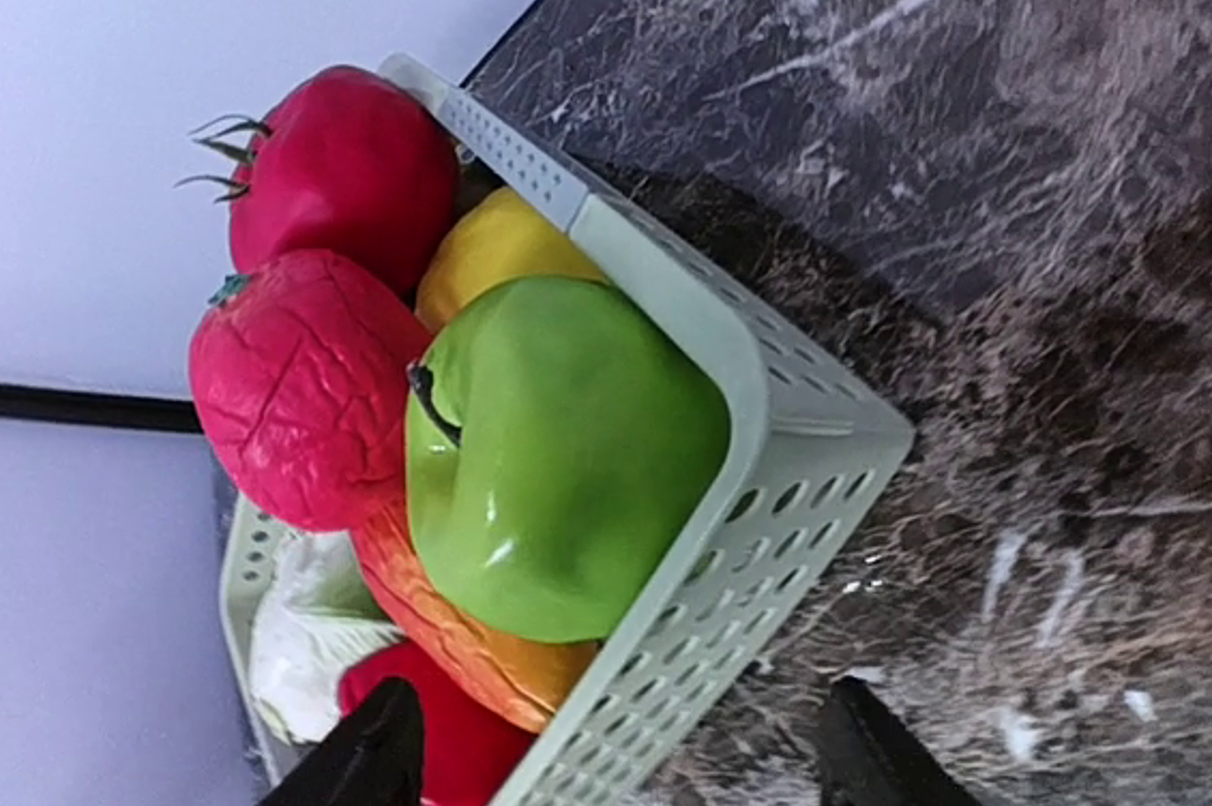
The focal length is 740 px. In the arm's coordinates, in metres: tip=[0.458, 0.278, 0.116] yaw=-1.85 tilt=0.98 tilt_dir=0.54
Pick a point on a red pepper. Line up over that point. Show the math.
Red pepper: pixel (475, 749)
Where the gripper would land: (934, 597)
Offset right in the picture ≈ -0.096 m
Offset up in the picture ≈ -0.044 m
Picture right, in the arm's axes = (cos(yaw), sin(yaw)) = (cos(-1.85), sin(-1.85)) = (-0.276, -0.961)
Picture up, in the arm's axes = (-sin(yaw), cos(yaw)) = (0.961, -0.276)
Move = offset right * picture right + offset up * picture up = -0.096 * (-0.276, -0.961) + (-0.044) * (0.961, -0.276) = (-0.016, 0.104) m
Goal = tip + move = (0.458, 0.278) + (-0.016, 0.104) = (0.442, 0.382) m
Length of the move = sqrt((-0.016)^2 + 0.104^2) = 0.105 m
Lined up before moving (within 0.02 m)? 0.105 >= 0.02, so no
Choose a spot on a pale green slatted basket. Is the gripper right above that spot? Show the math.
Pale green slatted basket: pixel (818, 444)
Where the gripper would land: (934, 597)
Offset right in the picture ≈ 0.004 m
Offset up in the picture ≈ 0.038 m
Picture right, in the arm's axes = (cos(yaw), sin(yaw)) = (cos(-1.85), sin(-1.85)) = (-0.276, -0.961)
Picture up, in the arm's axes = (-sin(yaw), cos(yaw)) = (0.961, -0.276)
Move = offset right * picture right + offset up * picture up = 0.004 * (-0.276, -0.961) + 0.038 * (0.961, -0.276) = (0.035, -0.014) m
Goal = tip + move = (0.458, 0.278) + (0.035, -0.014) = (0.493, 0.264) m
Length of the move = sqrt(0.035^2 + (-0.014)^2) = 0.038 m
Lined up (within 0.02 m)? 0.038 >= 0.02, so no
